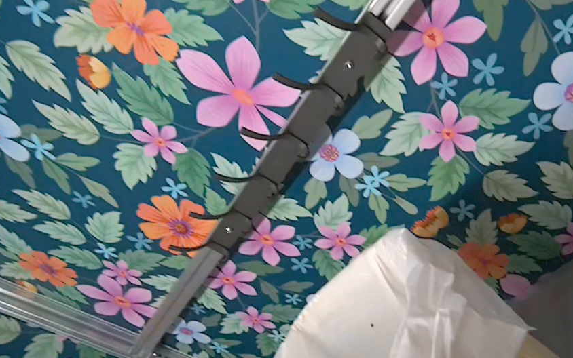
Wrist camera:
Q: How far into the scene is point (360, 119), counting from the camera? No need to be exact. Tell me briefly.
A: Depth: 534 mm.
Q: depth of point (430, 192)
No need to be exact. Tell me briefly.
A: Approximately 569 mm.
Q: i need the depth for point (468, 10)
No need to be exact. Tell me briefly.
A: Roughly 425 mm from the viewpoint.
Q: Report the depth value at point (511, 2). No need to be exact. Tell me briefly.
A: It's roughly 407 mm from the lens.
Q: From where the camera sits, does point (434, 273) lie nearer than point (350, 287)? (Y/N)
A: Y.
Q: Guess how far point (455, 337) is from the lens. No need to be exact. Tell me briefly.
A: Roughly 263 mm from the viewpoint.
